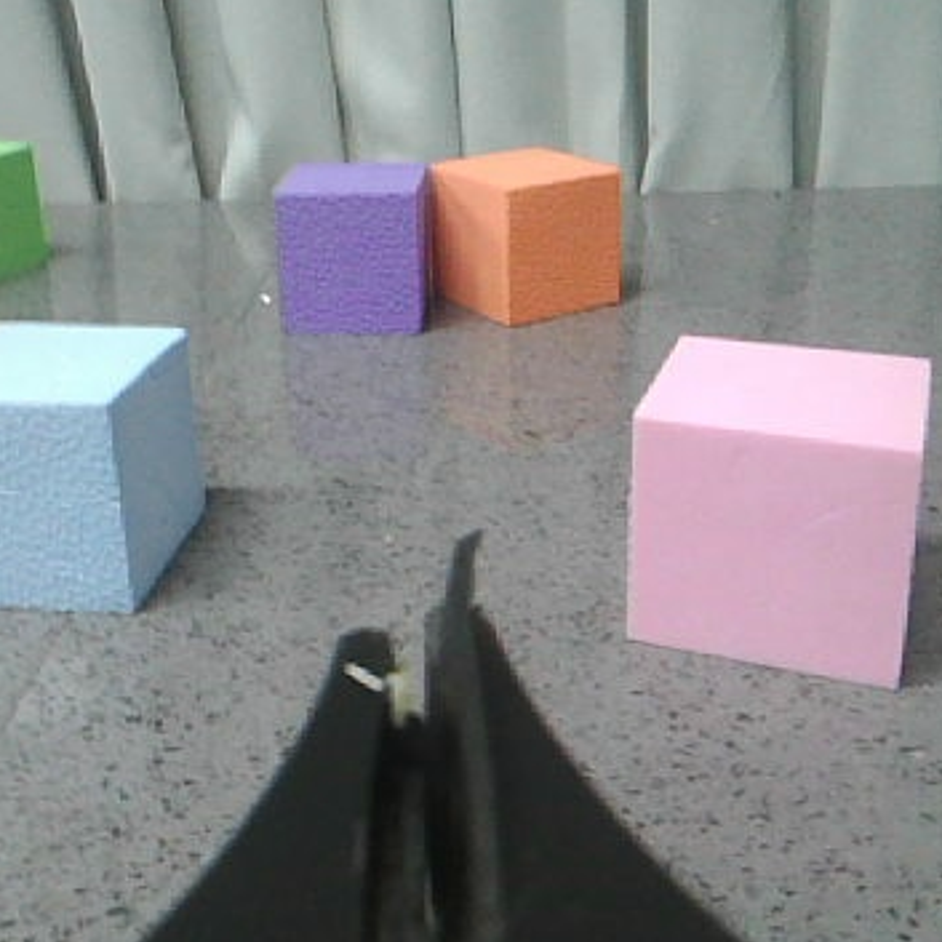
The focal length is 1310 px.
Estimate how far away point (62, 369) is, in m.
0.350
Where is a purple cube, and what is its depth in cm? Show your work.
Position in the image: (353, 217)
Endpoints: (352, 164), (352, 332)
Apparent span = 332 - 164 = 168 px
Actual span: about 7.4 cm
Distance from the camera = focal length * actual span / apparent span = 1310 * 7.4 / 168 = 57.7 cm
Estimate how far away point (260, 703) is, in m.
0.304
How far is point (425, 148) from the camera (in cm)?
77.2
